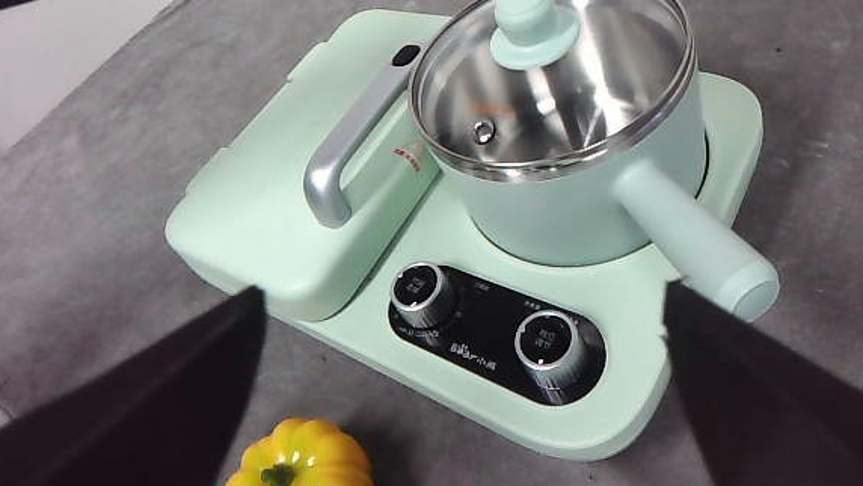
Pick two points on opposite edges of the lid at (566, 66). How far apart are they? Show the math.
Actual span ≈ 15.1 cm
Edges: (417, 125), (685, 19)
Span in pixels = √((685 - 417)² + (125 - 19)²) = 288 px
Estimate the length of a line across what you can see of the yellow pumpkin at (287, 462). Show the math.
Actual span ≈ 7.2 cm
Edges: (242, 462), (368, 462)
Span in pixels = 368 - 242 = 126 px
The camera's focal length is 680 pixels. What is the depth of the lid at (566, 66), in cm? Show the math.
Distance = focal length · actual span / span in pixels = 680 · 15.1 / 288 = 35.7 cm
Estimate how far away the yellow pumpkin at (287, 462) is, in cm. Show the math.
Distance = focal length · actual span / span in pixels = 680 · 7.2 / 126 = 38.9 cm
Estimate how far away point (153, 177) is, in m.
0.687
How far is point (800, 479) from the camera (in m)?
0.081
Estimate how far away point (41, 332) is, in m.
0.588
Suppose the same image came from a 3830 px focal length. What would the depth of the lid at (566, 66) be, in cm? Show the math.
Distance = focal length · actual span / span in pixels = 3830 · 15.1 / 288 = 200.8 cm
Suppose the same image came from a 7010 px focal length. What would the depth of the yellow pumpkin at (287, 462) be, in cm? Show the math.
Distance = focal length · actual span / span in pixels = 7010 · 7.2 / 126 = 400.6 cm
